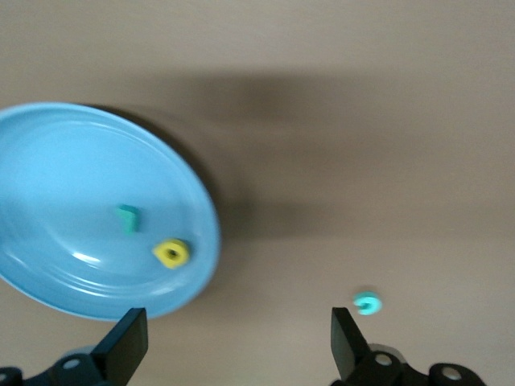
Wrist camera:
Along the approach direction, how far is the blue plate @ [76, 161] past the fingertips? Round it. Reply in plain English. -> Counting only the direction the gripper points, the blue plate @ [76, 161] is ahead of the jaw tips by 8 cm.
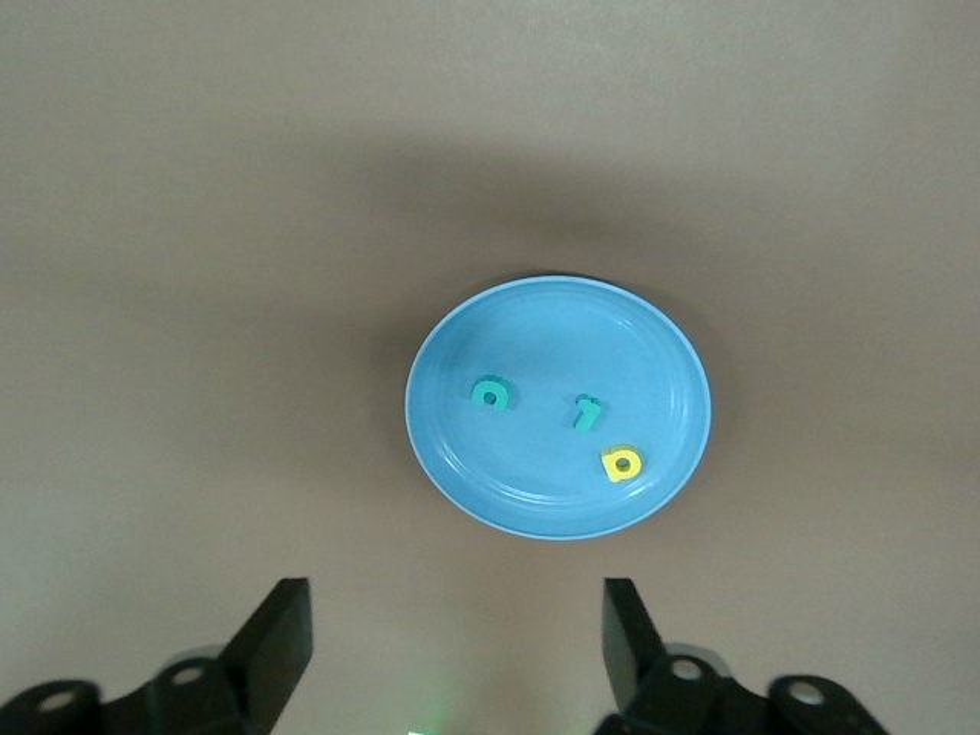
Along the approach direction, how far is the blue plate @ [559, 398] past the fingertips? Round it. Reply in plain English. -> Counting only the direction the gripper points, the blue plate @ [559, 398] is ahead of the jaw tips by 24 cm.
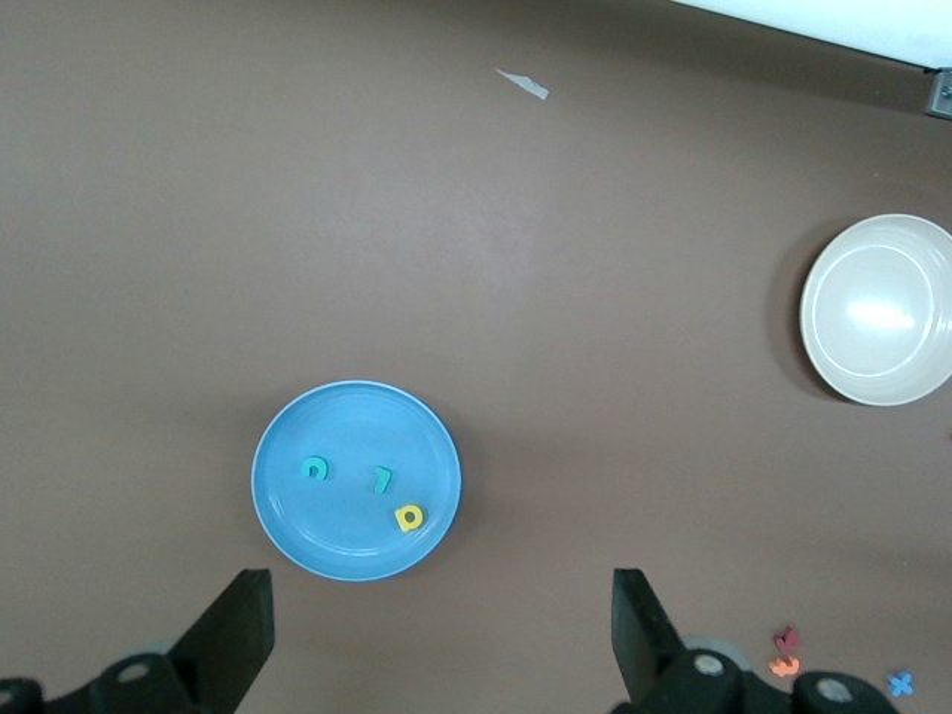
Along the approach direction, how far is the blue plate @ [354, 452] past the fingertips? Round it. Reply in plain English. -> Counting only the direction the gripper points, the blue plate @ [354, 452] is ahead of the jaw tips by 40 cm.
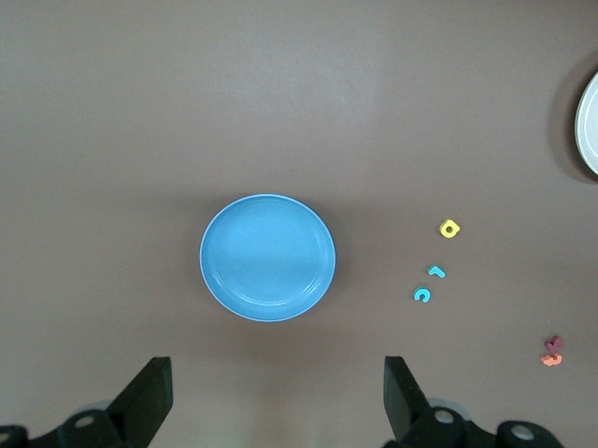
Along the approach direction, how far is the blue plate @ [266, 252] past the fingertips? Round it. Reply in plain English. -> Counting only the direction the gripper points, the blue plate @ [266, 252] is ahead of the jaw tips by 39 cm.
